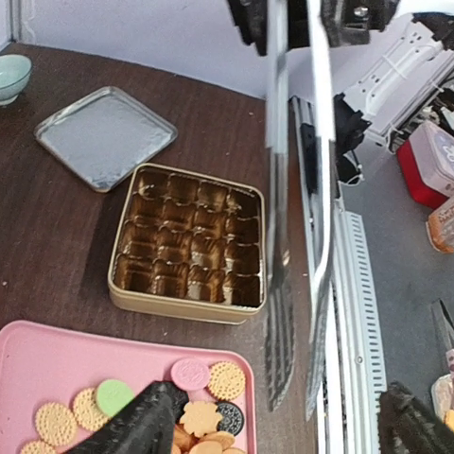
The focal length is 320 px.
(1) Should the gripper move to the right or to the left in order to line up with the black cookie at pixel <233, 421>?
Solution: left
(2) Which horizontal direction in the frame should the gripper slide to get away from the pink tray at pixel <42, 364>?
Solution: right
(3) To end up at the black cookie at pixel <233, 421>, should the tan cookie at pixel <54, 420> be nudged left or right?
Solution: right
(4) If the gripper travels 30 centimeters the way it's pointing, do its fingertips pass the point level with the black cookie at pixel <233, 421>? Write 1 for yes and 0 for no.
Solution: 1
